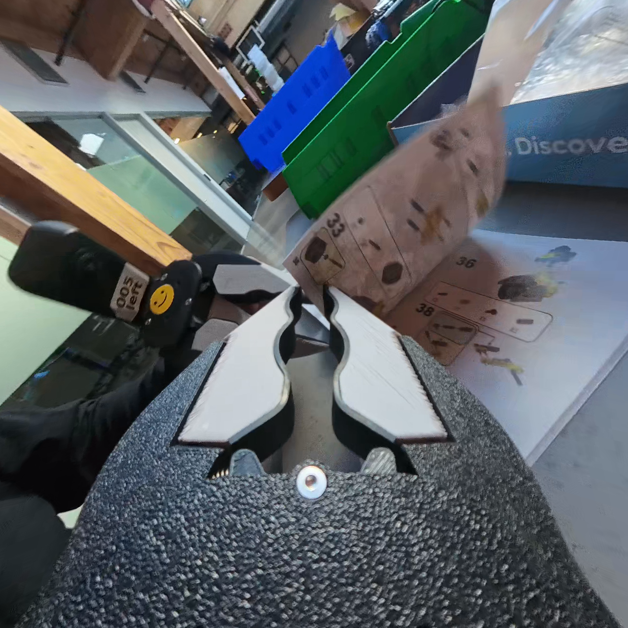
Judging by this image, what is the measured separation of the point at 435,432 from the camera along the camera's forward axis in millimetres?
65

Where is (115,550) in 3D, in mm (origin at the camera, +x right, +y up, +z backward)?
(-32, -39, -43)

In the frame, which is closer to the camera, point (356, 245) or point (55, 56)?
point (356, 245)

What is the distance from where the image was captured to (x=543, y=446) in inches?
4.25

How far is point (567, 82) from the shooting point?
161 millimetres

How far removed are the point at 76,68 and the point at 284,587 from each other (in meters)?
5.694

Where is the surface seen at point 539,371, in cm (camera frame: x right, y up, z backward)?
(10.6, -2.7, -12.4)

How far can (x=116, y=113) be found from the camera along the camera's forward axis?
363.3 centimetres

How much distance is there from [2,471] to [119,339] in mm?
3895

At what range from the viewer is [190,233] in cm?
375.5

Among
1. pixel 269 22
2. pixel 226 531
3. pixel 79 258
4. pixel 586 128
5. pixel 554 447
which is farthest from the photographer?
pixel 269 22

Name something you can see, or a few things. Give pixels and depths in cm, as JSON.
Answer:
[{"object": "green bin", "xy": [357, 136], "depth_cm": 33.9}, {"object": "blue bin", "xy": [299, 112], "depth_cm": 59.9}]

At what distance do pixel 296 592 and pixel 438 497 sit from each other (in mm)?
29

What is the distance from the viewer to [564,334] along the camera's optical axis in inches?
4.93

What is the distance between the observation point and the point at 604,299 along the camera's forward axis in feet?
0.402

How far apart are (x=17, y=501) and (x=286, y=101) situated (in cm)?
77.0

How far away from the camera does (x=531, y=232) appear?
0.552 ft

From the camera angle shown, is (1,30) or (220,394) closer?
(220,394)
